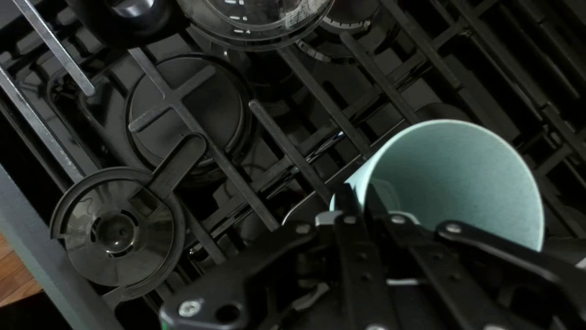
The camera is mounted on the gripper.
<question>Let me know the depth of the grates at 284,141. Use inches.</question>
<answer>Maybe 11.2 inches.</answer>
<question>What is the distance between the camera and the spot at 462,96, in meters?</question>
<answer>The camera is 0.302 meters from the spot at 462,96.</answer>
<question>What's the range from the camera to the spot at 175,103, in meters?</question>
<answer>Somewhere near 0.286 meters.</answer>
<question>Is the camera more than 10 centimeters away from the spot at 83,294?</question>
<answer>yes</answer>
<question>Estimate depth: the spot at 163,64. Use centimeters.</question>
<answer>Its depth is about 32.5 centimeters.</answer>
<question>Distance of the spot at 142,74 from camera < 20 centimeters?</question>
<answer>no</answer>
